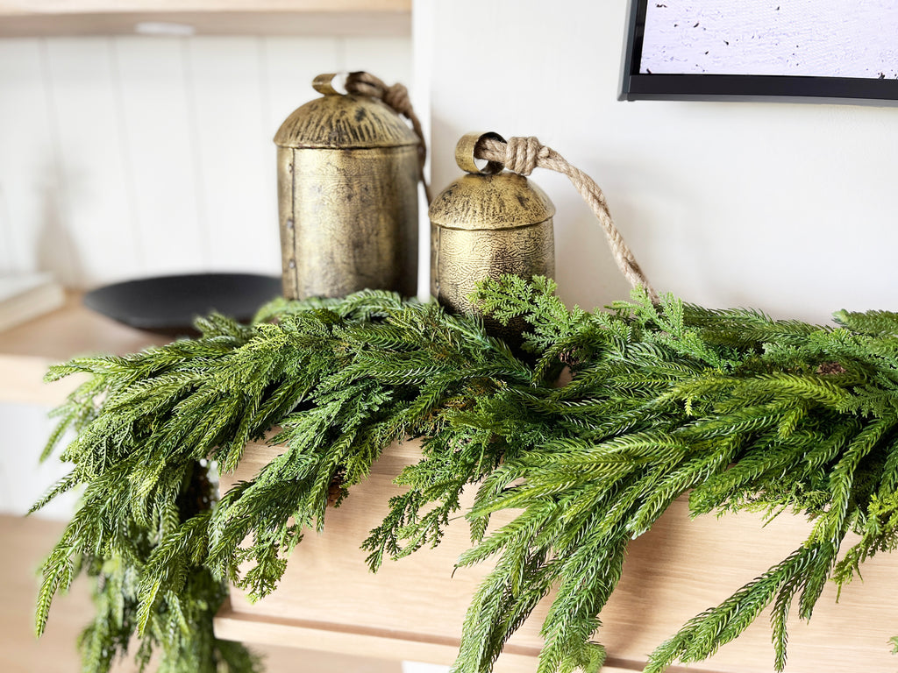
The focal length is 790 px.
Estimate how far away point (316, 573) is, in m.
0.633
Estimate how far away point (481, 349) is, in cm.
60.7
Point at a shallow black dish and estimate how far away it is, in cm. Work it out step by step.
Location: (183, 299)
Opposite edges: (84, 304), (281, 292)
Apparent size = sqrt((281 - 84)^2 + (304 - 292)^2) = 197 px
True size: about 25.6 cm
Distance = focal length * true size / apparent size = 790 * 25.6 / 197 = 102.7 cm
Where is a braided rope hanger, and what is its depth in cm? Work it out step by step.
Location: (584, 184)
Opposite edges: (485, 134), (658, 295)
Apparent size = sqrt((658 - 485)^2 + (295 - 134)^2) = 236 px
True size: about 18.6 cm
Distance = focal length * true size / apparent size = 790 * 18.6 / 236 = 62.3 cm
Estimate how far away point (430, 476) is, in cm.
55.1
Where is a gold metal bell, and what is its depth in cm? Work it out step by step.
Location: (346, 196)
Opposite edges: (334, 74), (352, 292)
Apparent size = sqrt((352 - 334)^2 + (292 - 74)^2) = 219 px
True size: about 18.7 cm
Distance = focal length * true size / apparent size = 790 * 18.7 / 219 = 67.5 cm
